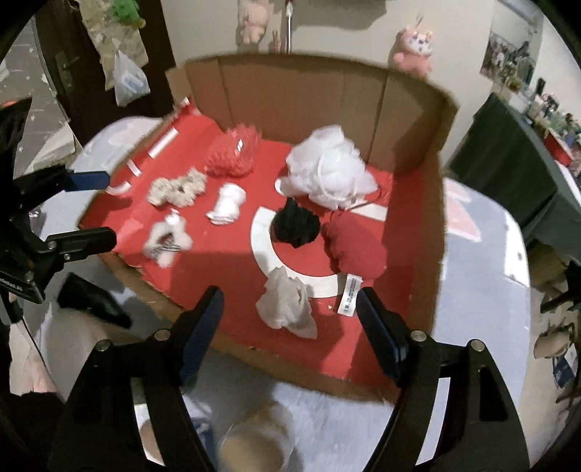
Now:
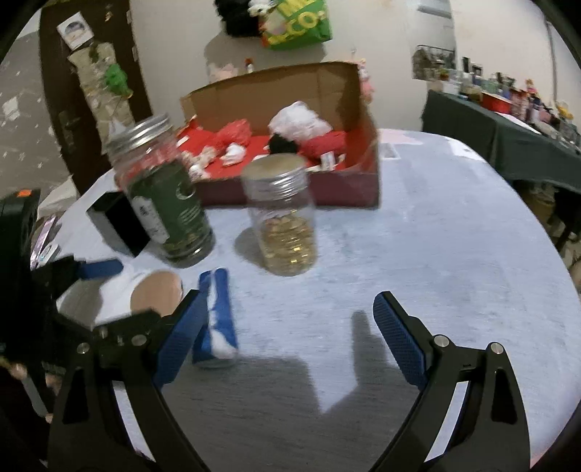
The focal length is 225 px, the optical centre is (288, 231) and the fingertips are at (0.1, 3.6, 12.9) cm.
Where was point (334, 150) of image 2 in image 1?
[366, 277]
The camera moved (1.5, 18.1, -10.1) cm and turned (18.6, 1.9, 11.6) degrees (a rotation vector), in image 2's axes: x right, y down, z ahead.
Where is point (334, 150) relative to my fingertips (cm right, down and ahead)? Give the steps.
In image 1: (366, 277)
Lens distortion: small
Without the rotation = (366, 277) rotated by (-18.6, -1.9, -11.6) degrees = (383, 341)
Disparity in y = 341 - 150 = 191 px
Pixels from centre = 341 - 231 = 110 px
Depth = (focal length · move down - pixels from centre · move ahead) / disparity = (225 · 18.1 - 110 · (-10.1)) / 191 = (4072.5 - (-1111)) / 191 = 5183.5 / 191 = 27.1 cm
Right of the camera ≈ 6.0 cm
Down from the camera ≈ -10.5 cm
From the fingertips = (right, down, depth) - fingertips = (6.0, -10.5, 27.1) - (0.1, 3.6, 12.9) = (5.9, -14.1, 14.2) cm
Between the fingers? no
